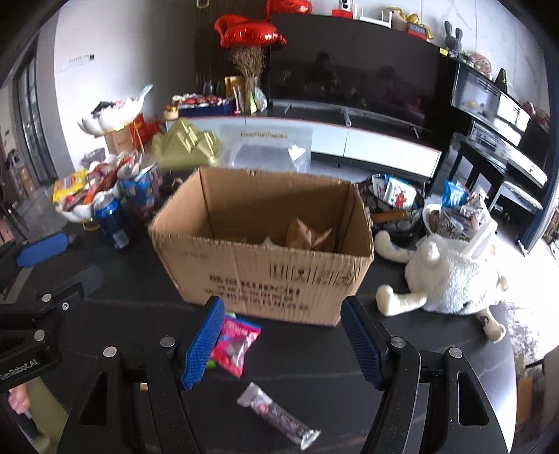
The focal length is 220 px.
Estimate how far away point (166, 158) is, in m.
0.423
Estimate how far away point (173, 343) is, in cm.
7.0
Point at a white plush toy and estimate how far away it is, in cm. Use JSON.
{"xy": [447, 281], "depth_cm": 25.3}
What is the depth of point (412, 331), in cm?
27.8
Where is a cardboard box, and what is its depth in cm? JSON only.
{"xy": [220, 207], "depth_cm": 34.5}
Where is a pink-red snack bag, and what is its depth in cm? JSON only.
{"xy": [237, 336], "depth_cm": 25.6}
